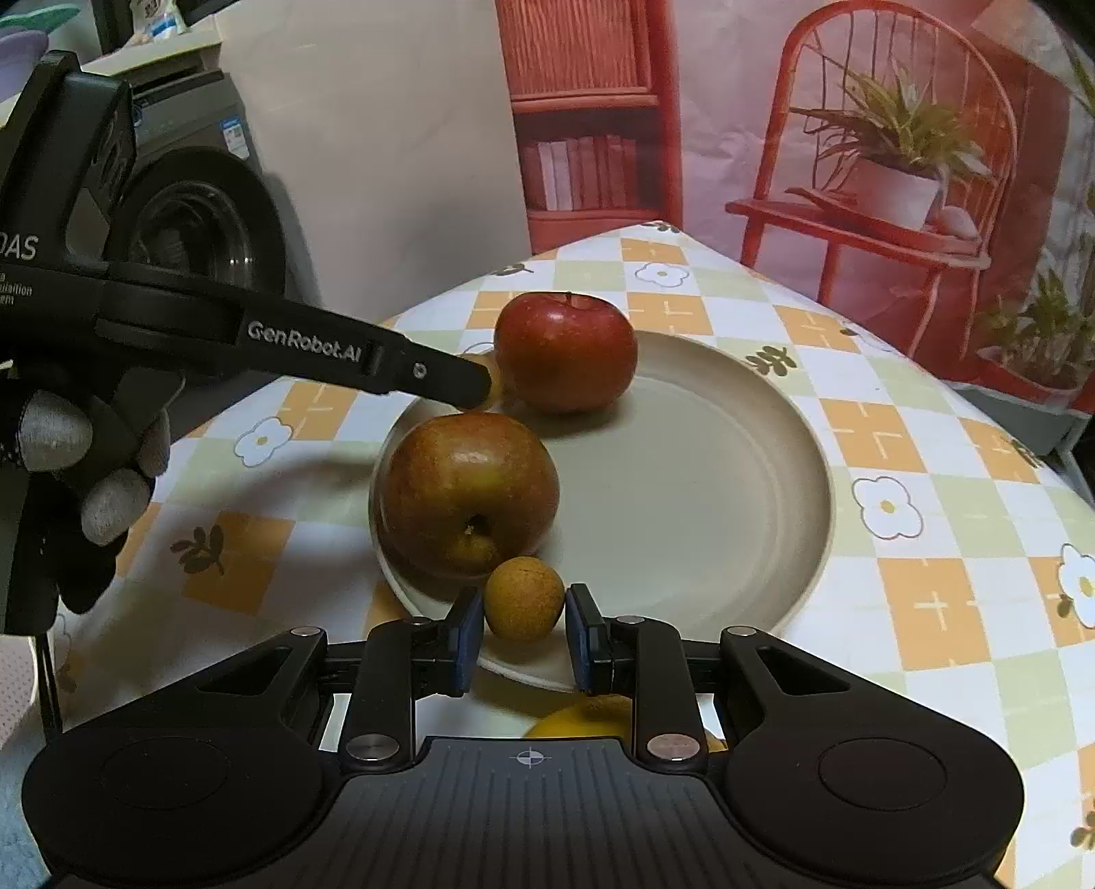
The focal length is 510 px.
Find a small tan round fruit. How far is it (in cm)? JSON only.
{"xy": [525, 599], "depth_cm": 13.5}
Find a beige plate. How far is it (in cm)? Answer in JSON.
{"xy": [685, 479], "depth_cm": 22.2}
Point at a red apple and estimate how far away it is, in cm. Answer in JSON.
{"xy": [565, 353], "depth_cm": 22.0}
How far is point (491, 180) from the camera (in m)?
0.868
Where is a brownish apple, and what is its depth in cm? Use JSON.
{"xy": [469, 496], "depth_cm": 16.5}
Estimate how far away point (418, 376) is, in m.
0.170
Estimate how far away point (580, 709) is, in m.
0.125
